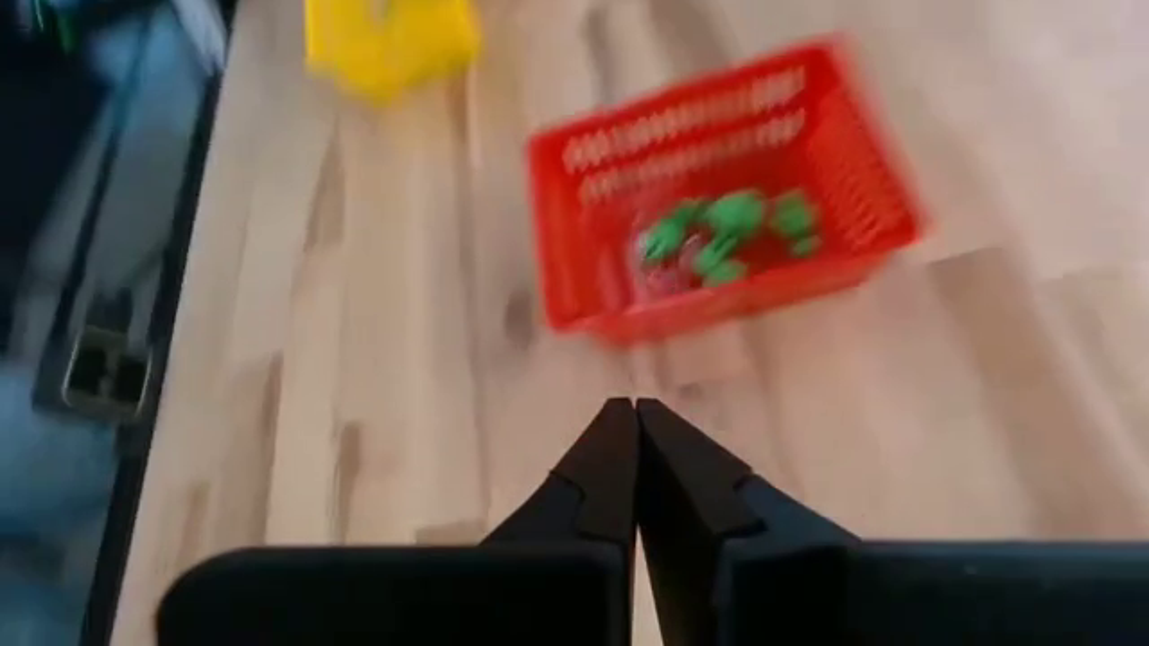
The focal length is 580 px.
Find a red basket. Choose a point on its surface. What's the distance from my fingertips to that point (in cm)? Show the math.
Where the fingertips would meet: at (641, 421), depth ≈ 10.9 cm
Red basket: at (763, 128), depth ≈ 29.2 cm
Forward = object depth - fingertip depth = 29.2 - 10.9 = 18.3 cm
Right of the fingertips ≈ 7.9 cm
Down from the fingertips ≈ -11.6 cm
Straight-line distance = sqrt(forward^2 + right^2 + down^2) = sqrt(18.3^2 + 7.9^2 + (-11.6)^2) = 23.1 cm
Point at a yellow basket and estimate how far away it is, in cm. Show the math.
Location: (385, 43)
Edge pixels: (307, 50), (476, 50)
Size in pixels = 476 - 307 = 169 px
Actual size ≈ 10.9 cm
Distance = focal length * actual size / size in pixels = 580 * 10.9 / 169 = 37.4 cm
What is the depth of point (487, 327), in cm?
32.1
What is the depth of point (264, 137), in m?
0.448
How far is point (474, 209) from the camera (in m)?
0.357
